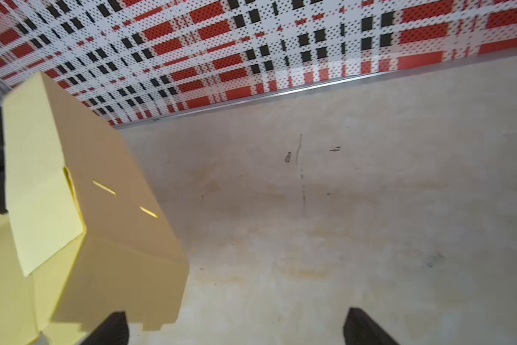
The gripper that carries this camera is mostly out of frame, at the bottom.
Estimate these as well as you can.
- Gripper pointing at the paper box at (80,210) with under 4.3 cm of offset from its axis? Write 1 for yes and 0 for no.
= 0
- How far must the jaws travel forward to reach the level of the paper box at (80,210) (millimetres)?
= 49
